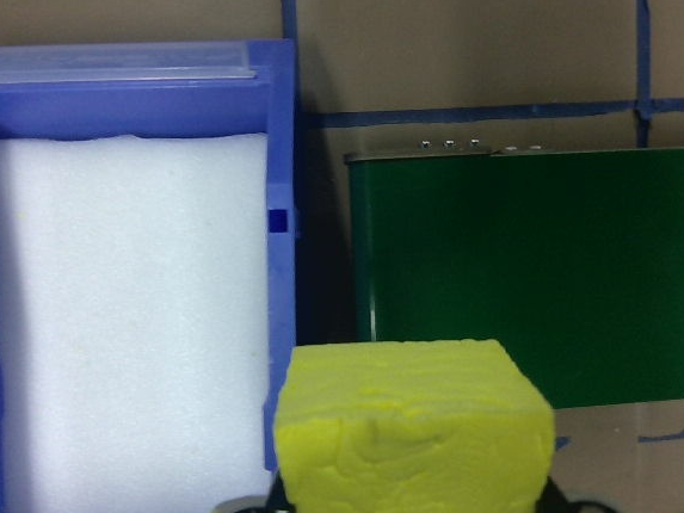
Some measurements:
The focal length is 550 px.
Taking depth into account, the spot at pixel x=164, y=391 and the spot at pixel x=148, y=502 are 0.071 meters apart.
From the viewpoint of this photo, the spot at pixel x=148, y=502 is 0.347 meters away.
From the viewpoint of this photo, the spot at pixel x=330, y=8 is 0.379 meters away.
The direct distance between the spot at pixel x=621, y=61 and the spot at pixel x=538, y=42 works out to 0.061 meters.
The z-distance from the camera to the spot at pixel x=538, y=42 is 0.382 meters.
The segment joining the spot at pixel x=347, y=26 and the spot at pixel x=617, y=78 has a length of 0.193 meters.
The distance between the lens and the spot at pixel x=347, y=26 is 0.380 meters.
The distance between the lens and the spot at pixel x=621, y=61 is 0.385 meters.
